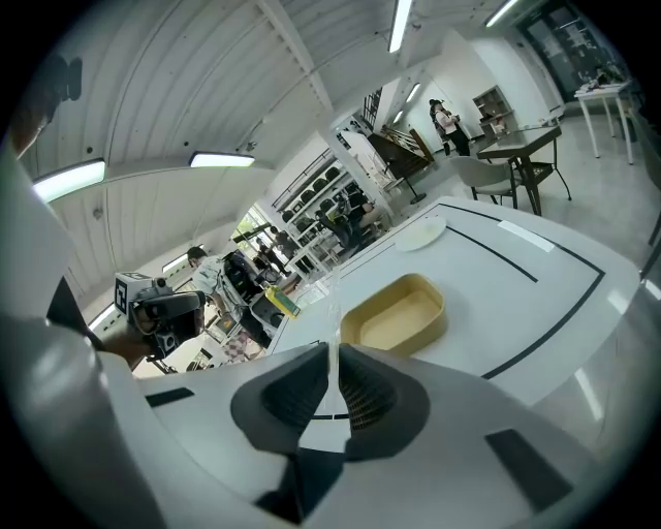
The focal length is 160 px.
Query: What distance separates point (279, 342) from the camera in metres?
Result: About 0.51 meters
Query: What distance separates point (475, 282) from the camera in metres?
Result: About 0.19 meters
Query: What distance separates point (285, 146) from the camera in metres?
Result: About 3.15 meters
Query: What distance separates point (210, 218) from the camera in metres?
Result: About 3.29 meters
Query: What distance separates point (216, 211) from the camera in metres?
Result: About 3.26 meters
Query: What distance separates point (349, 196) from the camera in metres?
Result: About 2.57 meters
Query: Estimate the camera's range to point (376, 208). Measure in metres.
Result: About 2.59 meters
